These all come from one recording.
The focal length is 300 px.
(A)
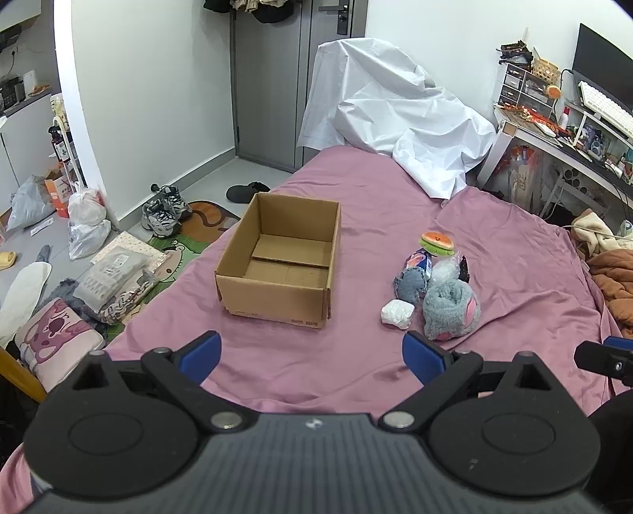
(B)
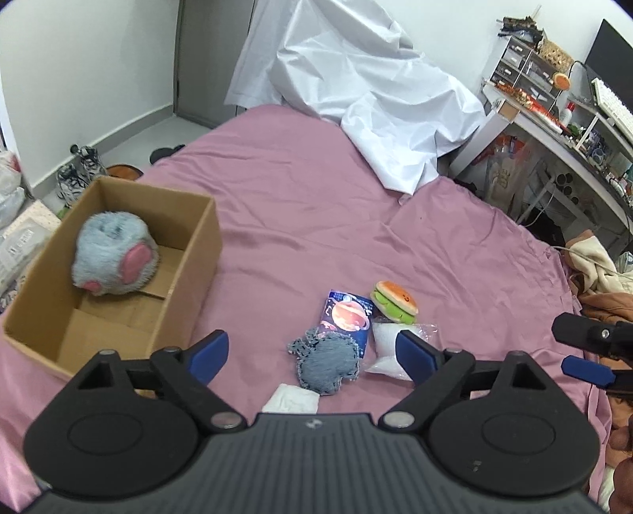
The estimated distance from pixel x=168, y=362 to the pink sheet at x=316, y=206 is 37.5 centimeters.
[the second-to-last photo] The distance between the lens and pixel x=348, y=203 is 66.0 centimeters.
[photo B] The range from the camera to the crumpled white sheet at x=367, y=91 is 63.5 centimeters.
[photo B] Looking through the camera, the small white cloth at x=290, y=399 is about 23.6 centimeters away.
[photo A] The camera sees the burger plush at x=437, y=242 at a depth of 46.1 centimeters.
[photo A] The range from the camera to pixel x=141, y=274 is 101.0 centimeters.
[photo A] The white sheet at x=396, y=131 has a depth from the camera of 87.2 centimeters.
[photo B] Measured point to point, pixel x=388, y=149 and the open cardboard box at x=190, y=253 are 49.8 centimeters apart.
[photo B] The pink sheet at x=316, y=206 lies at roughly 43.5 centimeters from the camera.
